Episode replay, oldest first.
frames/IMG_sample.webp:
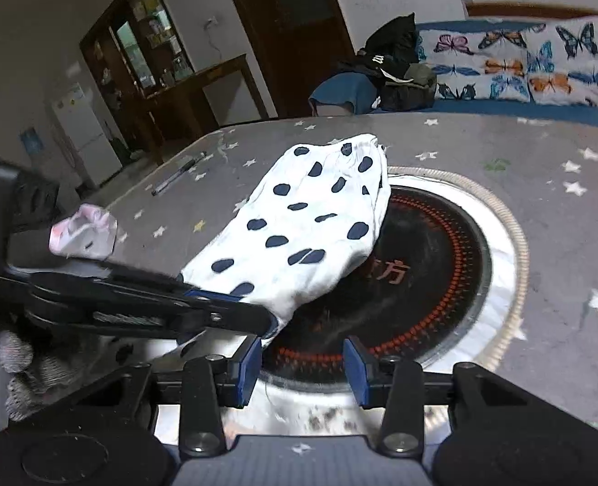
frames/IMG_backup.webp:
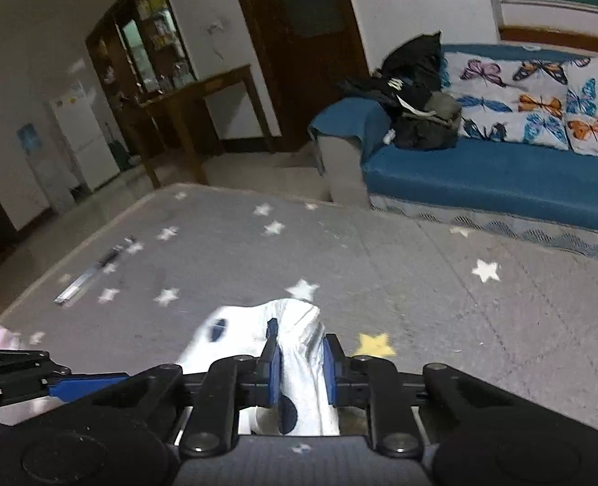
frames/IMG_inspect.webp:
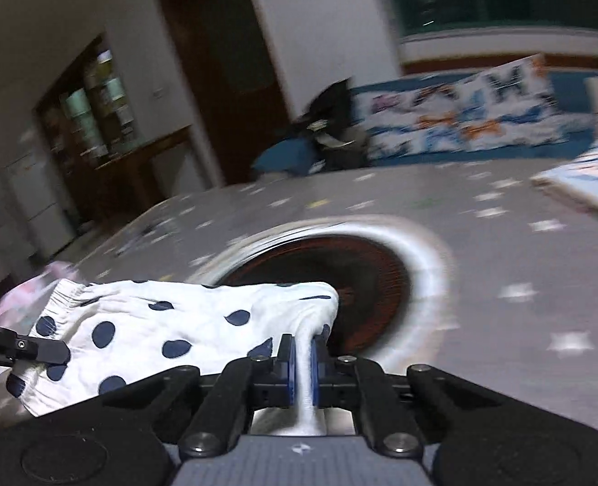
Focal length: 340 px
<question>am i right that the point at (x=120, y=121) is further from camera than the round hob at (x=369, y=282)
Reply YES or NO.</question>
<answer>YES</answer>
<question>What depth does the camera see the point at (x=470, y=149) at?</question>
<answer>Judging by eye, the point at (x=470, y=149) is 145.7 centimeters from the camera.</answer>
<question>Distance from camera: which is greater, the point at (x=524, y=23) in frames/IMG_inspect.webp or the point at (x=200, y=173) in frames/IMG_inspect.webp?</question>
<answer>Of the point at (x=524, y=23) in frames/IMG_inspect.webp and the point at (x=200, y=173) in frames/IMG_inspect.webp, the one sitting further away is the point at (x=200, y=173) in frames/IMG_inspect.webp.</answer>
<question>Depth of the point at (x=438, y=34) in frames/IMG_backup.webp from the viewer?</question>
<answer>The estimated depth of the point at (x=438, y=34) in frames/IMG_backup.webp from the camera is 124.6 centimeters.</answer>
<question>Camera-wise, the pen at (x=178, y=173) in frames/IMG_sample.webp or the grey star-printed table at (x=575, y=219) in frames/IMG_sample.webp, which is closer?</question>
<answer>Comparing how far the pen at (x=178, y=173) in frames/IMG_sample.webp and the grey star-printed table at (x=575, y=219) in frames/IMG_sample.webp are from the camera, the nearer is the grey star-printed table.</answer>
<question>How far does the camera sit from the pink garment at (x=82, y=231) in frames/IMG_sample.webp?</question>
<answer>The z-distance from the camera to the pink garment at (x=82, y=231) in frames/IMG_sample.webp is 42.1 centimeters.</answer>
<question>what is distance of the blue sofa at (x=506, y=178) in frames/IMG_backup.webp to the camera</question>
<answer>The camera is separated from the blue sofa at (x=506, y=178) in frames/IMG_backup.webp by 88.8 centimeters.</answer>
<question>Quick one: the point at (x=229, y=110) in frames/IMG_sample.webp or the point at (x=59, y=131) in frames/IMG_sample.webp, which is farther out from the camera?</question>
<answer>From the camera's viewpoint, the farther of the point at (x=59, y=131) in frames/IMG_sample.webp and the point at (x=229, y=110) in frames/IMG_sample.webp is the point at (x=59, y=131) in frames/IMG_sample.webp.</answer>
